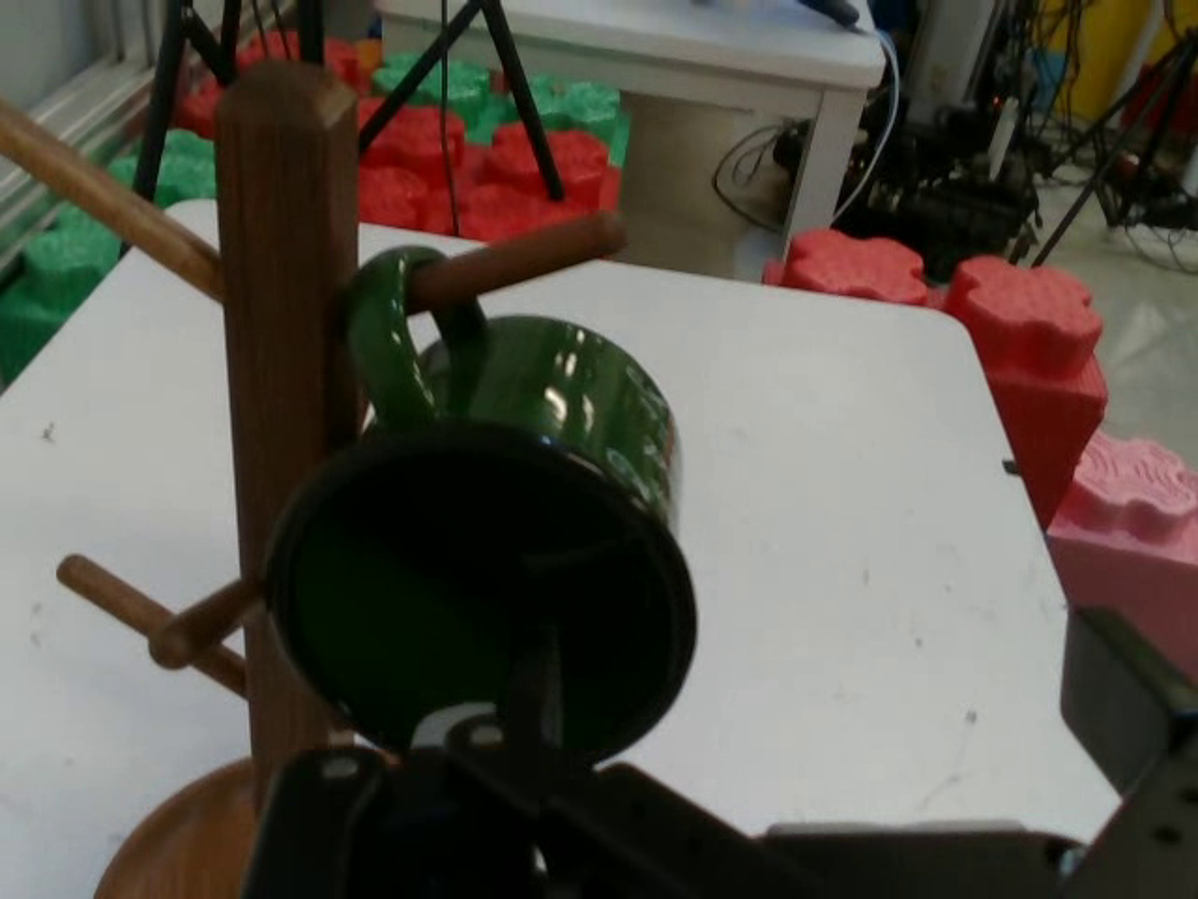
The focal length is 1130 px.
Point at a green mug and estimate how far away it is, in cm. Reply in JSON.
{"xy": [500, 506], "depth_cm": 29.6}
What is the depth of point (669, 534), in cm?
22.3
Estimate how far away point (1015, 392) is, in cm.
98.6
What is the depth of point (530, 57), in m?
1.320
